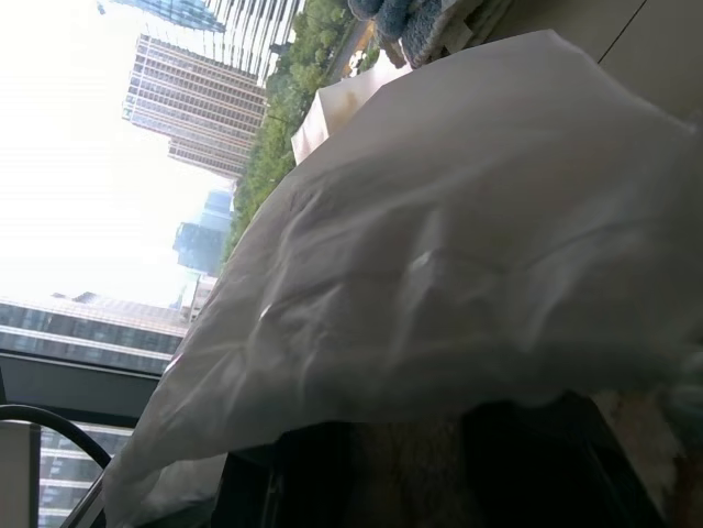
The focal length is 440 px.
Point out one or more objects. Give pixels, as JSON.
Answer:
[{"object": "bag", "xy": [461, 220]}]

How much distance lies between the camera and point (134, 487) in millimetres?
77

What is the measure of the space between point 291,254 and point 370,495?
0.043 meters

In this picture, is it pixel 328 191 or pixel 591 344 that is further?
pixel 328 191

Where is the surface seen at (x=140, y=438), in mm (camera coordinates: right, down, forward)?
(-36, 30, 74)

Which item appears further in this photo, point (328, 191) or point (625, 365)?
point (328, 191)

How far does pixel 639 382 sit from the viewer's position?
0.064 metres

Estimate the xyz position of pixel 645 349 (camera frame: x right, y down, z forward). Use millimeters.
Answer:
(44, 13, 63)

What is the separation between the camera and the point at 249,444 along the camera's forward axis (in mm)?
67

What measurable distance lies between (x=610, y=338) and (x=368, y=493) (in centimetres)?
4.5

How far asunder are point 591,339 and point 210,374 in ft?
0.197

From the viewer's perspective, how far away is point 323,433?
0.234 ft

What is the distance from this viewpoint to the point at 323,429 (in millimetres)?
71

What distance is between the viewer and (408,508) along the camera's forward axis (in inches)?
2.72

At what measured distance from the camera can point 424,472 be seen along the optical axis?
0.070 metres

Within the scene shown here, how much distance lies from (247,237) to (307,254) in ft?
0.073

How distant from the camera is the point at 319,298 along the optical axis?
70 millimetres
